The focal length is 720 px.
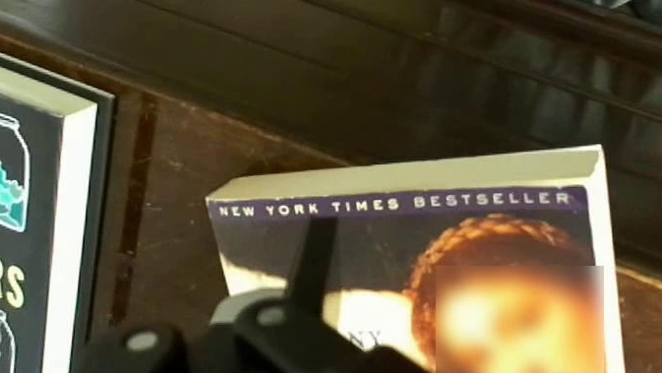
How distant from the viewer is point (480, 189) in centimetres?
21.6

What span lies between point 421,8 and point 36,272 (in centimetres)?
47.5

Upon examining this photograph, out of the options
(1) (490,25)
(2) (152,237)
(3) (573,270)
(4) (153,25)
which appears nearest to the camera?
(3) (573,270)

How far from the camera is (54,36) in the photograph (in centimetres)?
29.7

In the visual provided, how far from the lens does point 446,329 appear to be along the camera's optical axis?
236mm

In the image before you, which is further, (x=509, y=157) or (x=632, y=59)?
(x=632, y=59)

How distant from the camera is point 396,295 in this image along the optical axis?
239mm

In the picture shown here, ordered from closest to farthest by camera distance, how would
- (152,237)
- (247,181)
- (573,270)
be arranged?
(573,270), (247,181), (152,237)

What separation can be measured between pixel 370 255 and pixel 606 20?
681 mm

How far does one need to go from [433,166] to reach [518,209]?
0.03m

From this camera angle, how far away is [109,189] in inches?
11.93

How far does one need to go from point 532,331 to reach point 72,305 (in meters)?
0.19

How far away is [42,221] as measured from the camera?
280mm

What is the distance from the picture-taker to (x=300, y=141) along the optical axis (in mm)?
266

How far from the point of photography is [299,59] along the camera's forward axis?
39.4cm

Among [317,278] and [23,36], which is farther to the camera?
[23,36]

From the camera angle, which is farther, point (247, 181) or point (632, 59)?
point (632, 59)

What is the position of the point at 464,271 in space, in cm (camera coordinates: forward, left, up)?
(22.7, -4.3, -2.7)

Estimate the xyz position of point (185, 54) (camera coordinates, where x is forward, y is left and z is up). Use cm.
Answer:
(33.3, 6.5, 6.0)

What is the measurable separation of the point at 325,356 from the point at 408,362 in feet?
0.04

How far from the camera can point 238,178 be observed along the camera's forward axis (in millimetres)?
275

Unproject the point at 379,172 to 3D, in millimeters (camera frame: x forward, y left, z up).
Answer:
(240, -16, 5)

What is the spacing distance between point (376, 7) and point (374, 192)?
42.1cm
